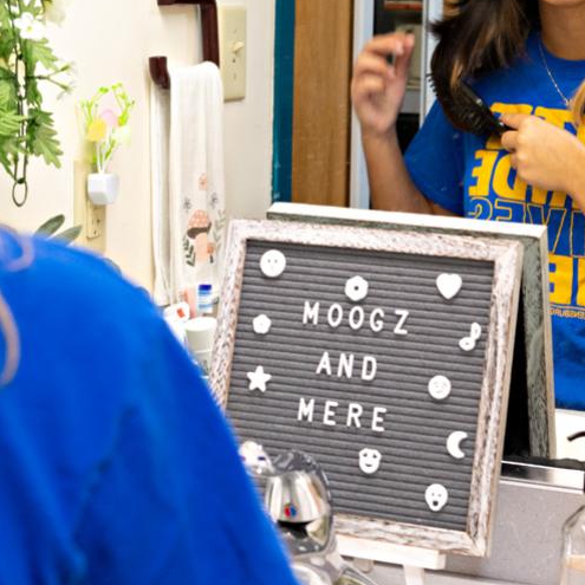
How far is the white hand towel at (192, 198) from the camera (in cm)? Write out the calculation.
Edge pixels: (182, 63), (181, 299)
Physical span ≈ 25.5 cm
Apparent span = sqrt((182 - 181)^2 + (299 - 63)^2) = 236 px
Focal length ≈ 1310 px
Depth = focal length * physical span / apparent span = 1310 * 25.5 / 236 = 141.5 cm
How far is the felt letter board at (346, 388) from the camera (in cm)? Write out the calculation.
Edge pixels: (365, 228), (365, 539)
Physical span ≈ 23.2 cm
Apparent span = 539 - 228 = 311 px
Depth = focal length * physical span / apparent span = 1310 * 23.2 / 311 = 97.7 cm
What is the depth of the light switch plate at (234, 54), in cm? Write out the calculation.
Edge pixels: (232, 5), (232, 101)
Physical span ≈ 10.8 cm
Apparent span = 101 - 5 = 96 px
Depth = focal length * physical span / apparent span = 1310 * 10.8 / 96 = 147.4 cm
